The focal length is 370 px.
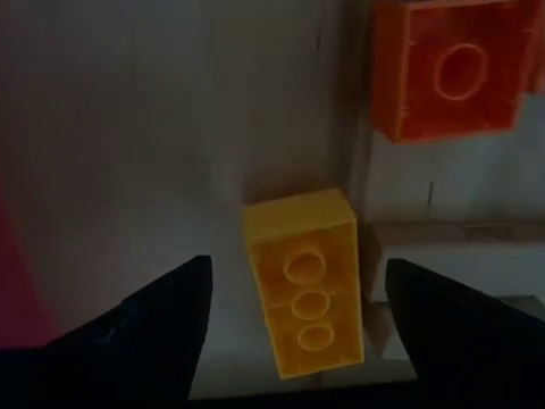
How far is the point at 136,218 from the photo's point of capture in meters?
0.123

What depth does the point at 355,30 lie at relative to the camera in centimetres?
10.2

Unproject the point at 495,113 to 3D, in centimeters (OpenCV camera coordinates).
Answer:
(5.7, -2.3, 9.5)

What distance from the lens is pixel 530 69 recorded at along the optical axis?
0.303ft

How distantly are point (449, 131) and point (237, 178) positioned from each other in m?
0.063

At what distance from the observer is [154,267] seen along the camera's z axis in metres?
0.134

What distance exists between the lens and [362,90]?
111 mm

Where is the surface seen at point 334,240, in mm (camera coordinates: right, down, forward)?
(19, 11, 111)

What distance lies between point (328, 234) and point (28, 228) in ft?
0.321

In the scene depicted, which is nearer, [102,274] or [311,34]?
[311,34]

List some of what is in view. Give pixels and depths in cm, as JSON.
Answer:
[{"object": "yellow block", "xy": [304, 278], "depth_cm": 11.7}, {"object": "orange block", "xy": [452, 68], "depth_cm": 9.1}]

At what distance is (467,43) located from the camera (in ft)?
0.284

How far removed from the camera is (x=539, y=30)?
0.087 metres

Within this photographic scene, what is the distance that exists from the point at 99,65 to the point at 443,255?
0.123 meters

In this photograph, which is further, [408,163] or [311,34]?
[408,163]

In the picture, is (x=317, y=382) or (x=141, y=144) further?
(x=317, y=382)

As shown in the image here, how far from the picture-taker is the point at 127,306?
7.2 centimetres

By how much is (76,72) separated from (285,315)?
0.096 meters
